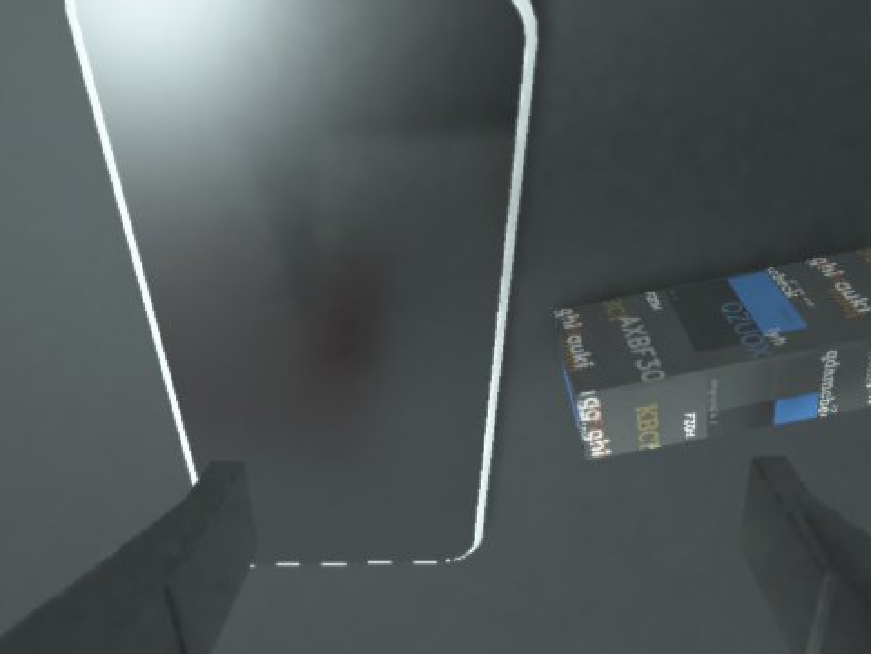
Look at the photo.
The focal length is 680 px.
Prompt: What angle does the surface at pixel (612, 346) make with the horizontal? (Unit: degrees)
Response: about 90 deg

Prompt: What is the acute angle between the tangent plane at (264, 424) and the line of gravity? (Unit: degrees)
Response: about 90 deg

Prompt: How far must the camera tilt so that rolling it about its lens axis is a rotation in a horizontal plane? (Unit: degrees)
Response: about 36 deg

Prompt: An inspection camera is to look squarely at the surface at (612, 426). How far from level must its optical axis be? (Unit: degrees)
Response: about 90 deg

